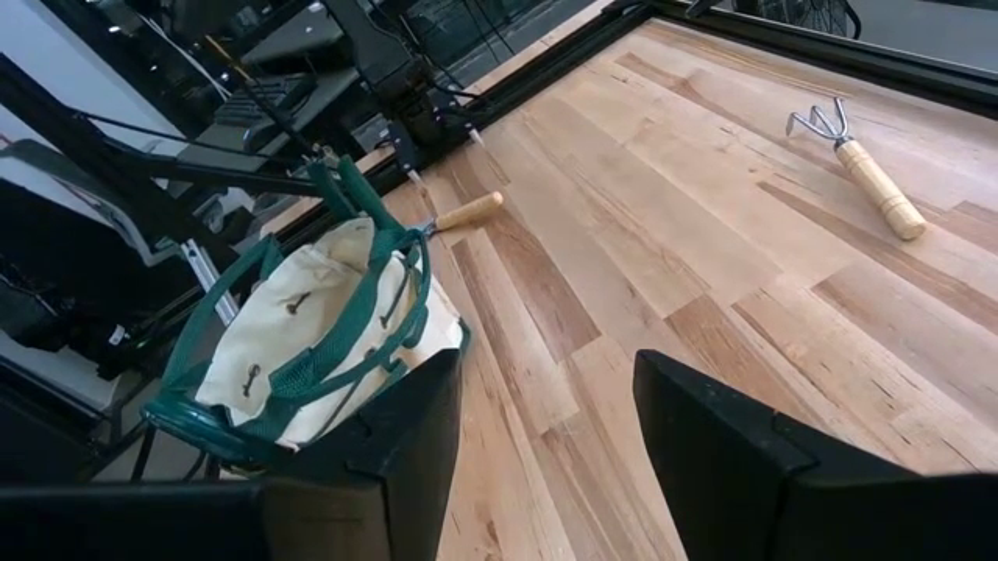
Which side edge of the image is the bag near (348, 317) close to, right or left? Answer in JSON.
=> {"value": "left"}
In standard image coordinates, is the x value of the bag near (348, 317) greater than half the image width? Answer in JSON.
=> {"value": "no"}
